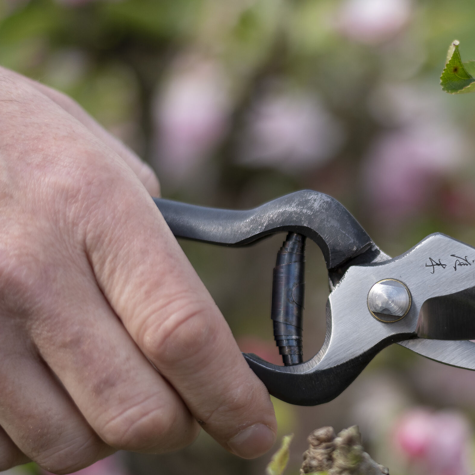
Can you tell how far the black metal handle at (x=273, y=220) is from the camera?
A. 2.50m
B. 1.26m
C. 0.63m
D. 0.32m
D.
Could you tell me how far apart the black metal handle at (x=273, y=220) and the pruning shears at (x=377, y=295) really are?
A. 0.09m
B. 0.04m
B.
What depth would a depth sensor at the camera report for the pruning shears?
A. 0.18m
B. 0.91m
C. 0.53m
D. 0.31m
D.
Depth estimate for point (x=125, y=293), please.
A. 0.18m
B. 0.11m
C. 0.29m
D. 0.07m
C.
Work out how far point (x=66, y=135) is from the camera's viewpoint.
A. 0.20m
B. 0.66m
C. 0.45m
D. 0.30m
D.
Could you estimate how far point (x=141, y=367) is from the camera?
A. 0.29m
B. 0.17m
A.
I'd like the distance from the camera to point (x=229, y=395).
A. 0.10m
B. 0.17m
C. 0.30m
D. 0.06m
C.
